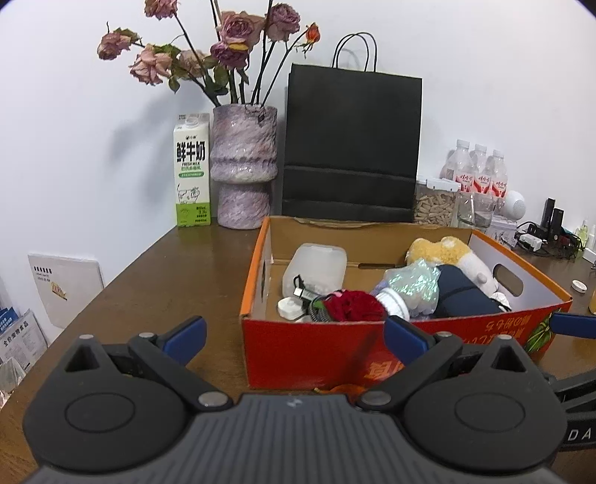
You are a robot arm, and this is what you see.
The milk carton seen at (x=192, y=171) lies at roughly 0.522 m from the camera.
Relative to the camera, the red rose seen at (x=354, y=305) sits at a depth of 0.228 m.
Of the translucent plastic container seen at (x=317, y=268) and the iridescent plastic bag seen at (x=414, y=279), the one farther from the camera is the translucent plastic container.
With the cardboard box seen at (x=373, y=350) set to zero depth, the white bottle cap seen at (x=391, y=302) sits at 0.060 m.
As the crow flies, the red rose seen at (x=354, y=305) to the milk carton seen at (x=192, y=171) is 0.439 m.
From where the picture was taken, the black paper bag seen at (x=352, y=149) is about 0.493 m away.
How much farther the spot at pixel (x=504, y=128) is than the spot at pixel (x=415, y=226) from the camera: 0.170 m.
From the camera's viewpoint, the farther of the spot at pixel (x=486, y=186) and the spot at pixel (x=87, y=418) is the spot at pixel (x=486, y=186).
